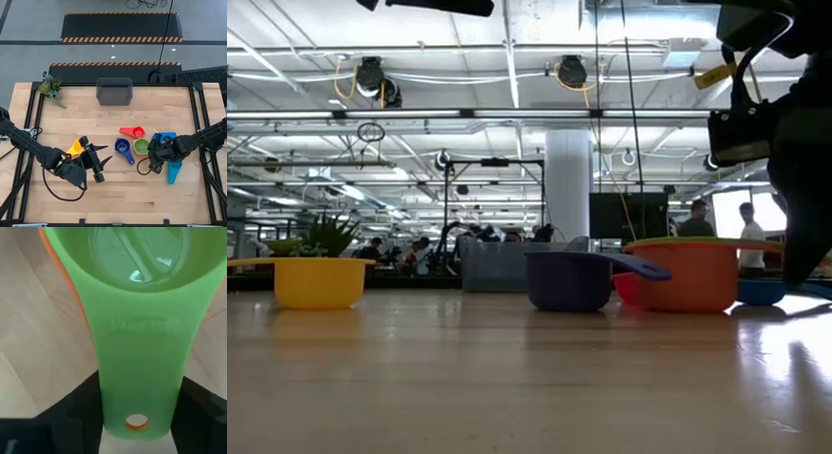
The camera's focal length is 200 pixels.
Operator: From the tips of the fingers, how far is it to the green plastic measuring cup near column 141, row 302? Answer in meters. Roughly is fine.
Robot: about 0.06 metres
